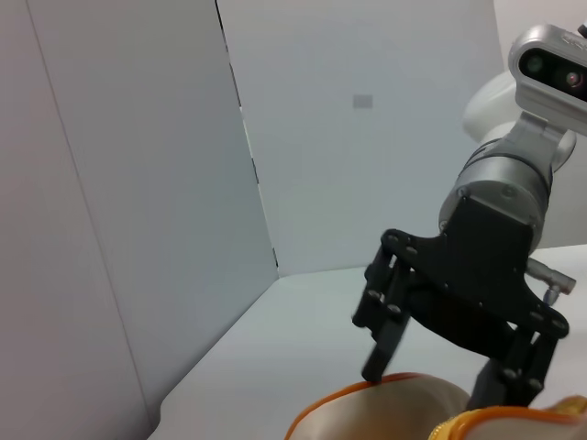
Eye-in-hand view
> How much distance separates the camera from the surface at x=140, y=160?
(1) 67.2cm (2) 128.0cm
1
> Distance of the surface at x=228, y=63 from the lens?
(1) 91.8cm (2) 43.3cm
1
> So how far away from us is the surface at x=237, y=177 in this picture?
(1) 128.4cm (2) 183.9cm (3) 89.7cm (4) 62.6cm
3
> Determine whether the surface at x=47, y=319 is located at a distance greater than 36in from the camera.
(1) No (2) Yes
1
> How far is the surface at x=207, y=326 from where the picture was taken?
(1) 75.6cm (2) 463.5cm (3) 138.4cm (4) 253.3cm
1
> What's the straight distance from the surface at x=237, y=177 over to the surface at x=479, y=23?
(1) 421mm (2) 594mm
1
